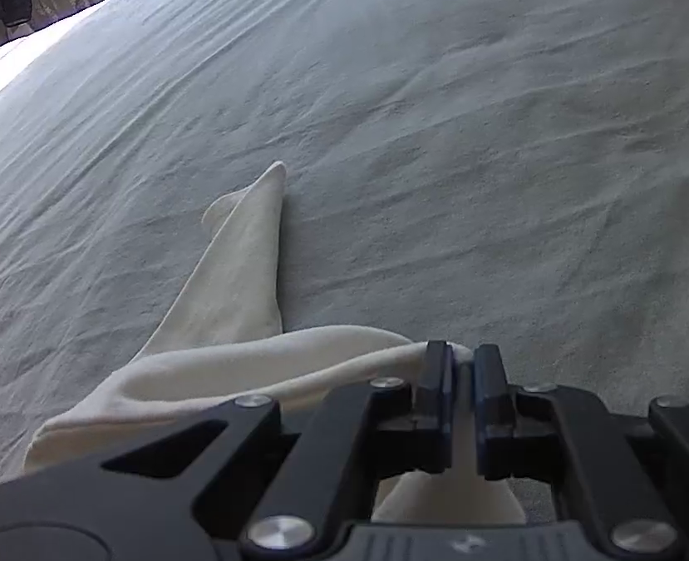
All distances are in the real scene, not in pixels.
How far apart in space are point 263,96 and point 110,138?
0.218m

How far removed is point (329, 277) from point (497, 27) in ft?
0.909

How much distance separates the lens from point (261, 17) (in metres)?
0.756

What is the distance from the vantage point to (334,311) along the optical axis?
33.6 centimetres

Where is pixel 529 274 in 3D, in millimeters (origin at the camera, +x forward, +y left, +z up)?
(295, -91, 2)

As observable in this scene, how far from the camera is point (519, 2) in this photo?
49.1cm

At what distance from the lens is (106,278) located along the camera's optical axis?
0.458 meters

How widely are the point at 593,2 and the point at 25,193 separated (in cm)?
65.2

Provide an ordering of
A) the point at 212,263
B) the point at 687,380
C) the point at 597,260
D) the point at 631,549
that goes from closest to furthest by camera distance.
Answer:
the point at 631,549 < the point at 687,380 < the point at 597,260 < the point at 212,263

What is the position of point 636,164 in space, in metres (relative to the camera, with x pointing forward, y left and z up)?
(0.313, -0.161, 0.063)

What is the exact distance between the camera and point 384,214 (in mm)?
375

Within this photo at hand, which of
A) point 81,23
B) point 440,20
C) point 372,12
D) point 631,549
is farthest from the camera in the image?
point 81,23

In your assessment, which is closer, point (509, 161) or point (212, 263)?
point (509, 161)

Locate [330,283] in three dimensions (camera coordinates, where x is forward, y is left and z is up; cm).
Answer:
(35.2, 0.8, -0.2)

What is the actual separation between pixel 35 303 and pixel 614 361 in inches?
17.82

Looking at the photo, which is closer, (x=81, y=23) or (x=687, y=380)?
(x=687, y=380)

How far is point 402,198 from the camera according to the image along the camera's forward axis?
1.239 feet

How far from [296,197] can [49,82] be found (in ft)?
2.837

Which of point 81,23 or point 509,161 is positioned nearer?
point 509,161

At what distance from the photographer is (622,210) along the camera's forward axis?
0.296 m

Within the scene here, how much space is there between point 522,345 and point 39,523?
23.8cm

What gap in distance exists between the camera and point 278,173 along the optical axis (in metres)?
0.425

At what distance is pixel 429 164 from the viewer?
0.389m
